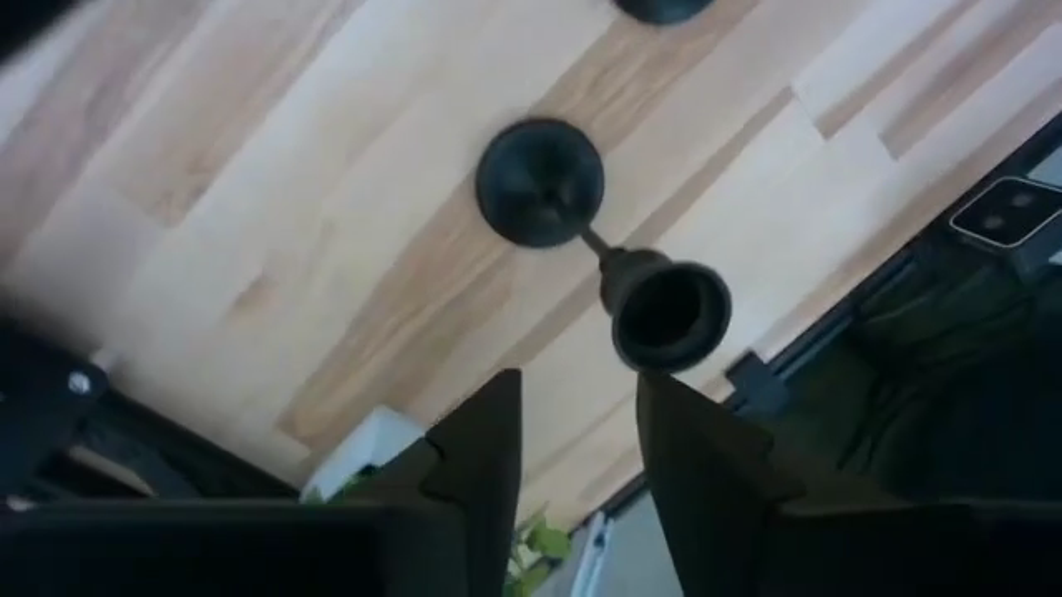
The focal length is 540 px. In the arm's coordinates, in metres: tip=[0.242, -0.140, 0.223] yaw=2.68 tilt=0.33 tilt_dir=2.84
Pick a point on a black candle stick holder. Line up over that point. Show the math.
Black candle stick holder: pixel (540, 173)
Going straight down, the gripper lands at: (436, 237)
Error right in the picture: about 0.052 m
Error up in the picture: about 0.033 m
Picture right, in the arm's axes = (cos(yaw), sin(yaw)) = (cos(2.68), sin(2.68)) = (-0.895, 0.445)
Picture up, in the arm's axes = (-sin(yaw), cos(yaw)) = (-0.445, -0.895)
Move = error right * picture right + error up * picture up = 0.052 * (-0.895, 0.445) + 0.033 * (-0.445, -0.895) = (-0.061, -0.006) m
New position = tip + move = (0.242, -0.140) + (-0.061, -0.006) = (0.181, -0.146) m
Length of the move = sqrt((-0.061)^2 + (-0.006)^2) = 0.061 m
Lined up already (within 0.02 m)? 0.061 >= 0.02, so no
